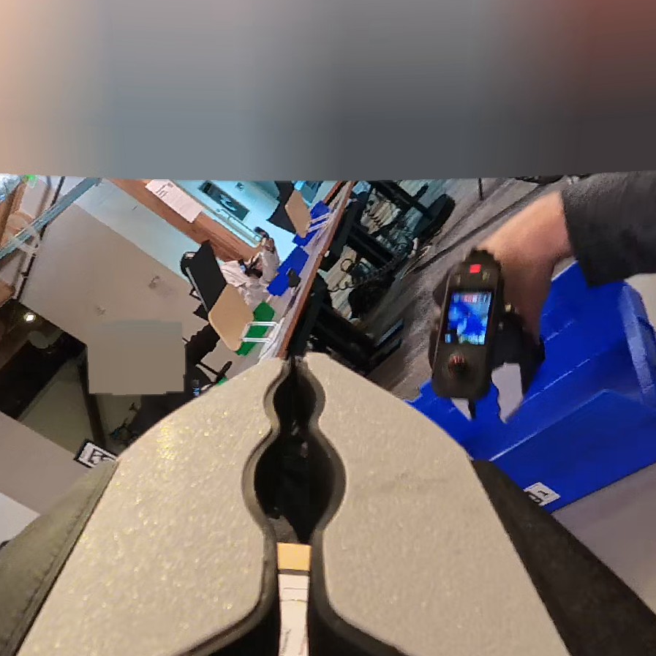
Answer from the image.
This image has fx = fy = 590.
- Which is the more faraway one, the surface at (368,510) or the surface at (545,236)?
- The surface at (545,236).
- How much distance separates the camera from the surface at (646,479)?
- Around 0.515 m.
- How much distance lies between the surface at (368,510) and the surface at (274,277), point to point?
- Around 3.633 m.
